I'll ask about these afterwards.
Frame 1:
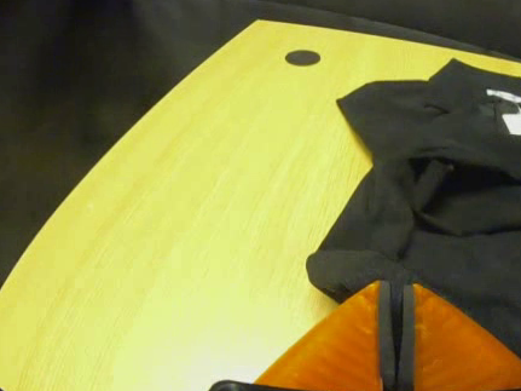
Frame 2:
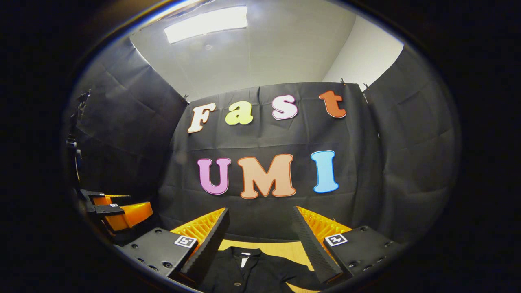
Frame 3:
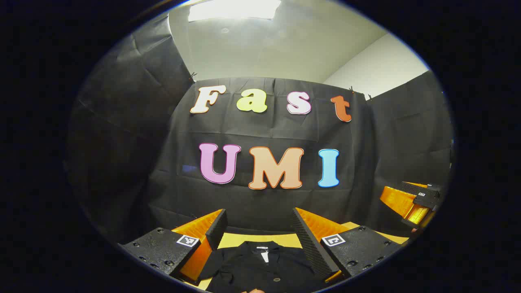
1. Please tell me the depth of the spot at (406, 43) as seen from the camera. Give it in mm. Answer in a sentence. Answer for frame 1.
It's roughly 570 mm from the lens.
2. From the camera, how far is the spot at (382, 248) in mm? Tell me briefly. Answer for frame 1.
Depth: 264 mm.
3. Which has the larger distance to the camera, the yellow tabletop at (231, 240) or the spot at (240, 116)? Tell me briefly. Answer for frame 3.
The spot at (240, 116), I'd say.
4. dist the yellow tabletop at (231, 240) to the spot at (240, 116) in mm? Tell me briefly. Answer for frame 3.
About 880 mm apart.
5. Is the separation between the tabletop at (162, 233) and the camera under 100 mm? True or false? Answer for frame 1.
False
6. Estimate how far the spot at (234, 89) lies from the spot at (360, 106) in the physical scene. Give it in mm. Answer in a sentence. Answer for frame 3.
It's about 1049 mm.
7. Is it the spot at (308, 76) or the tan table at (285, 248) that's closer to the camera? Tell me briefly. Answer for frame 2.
Should be the tan table at (285, 248).
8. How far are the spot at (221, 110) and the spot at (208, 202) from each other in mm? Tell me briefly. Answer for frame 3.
approx 741 mm
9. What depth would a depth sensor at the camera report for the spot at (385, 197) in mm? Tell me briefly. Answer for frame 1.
288 mm or so.
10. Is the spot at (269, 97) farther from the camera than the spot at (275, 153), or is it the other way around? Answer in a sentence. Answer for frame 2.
The spot at (269, 97) is farther.
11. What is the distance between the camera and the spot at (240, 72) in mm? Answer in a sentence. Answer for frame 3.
It's about 1934 mm away.
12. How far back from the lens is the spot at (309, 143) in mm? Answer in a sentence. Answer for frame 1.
Its depth is about 387 mm.
